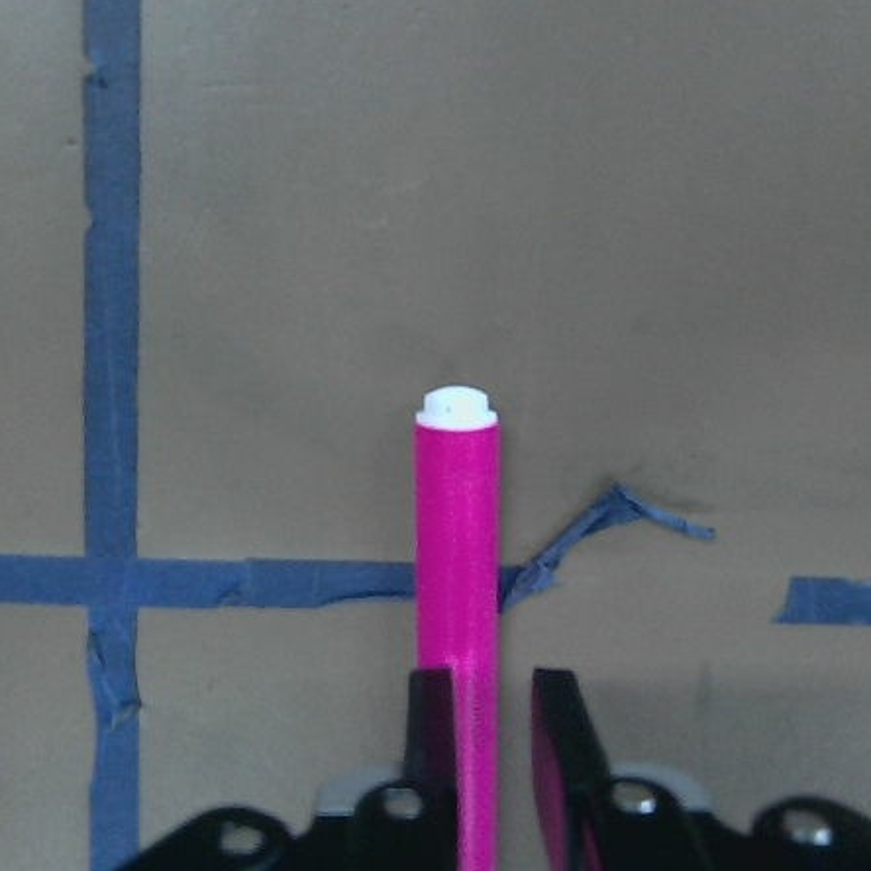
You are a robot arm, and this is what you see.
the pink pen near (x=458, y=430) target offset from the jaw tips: 6 mm left; 53 mm up; 11 mm forward
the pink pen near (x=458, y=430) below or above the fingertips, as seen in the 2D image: above
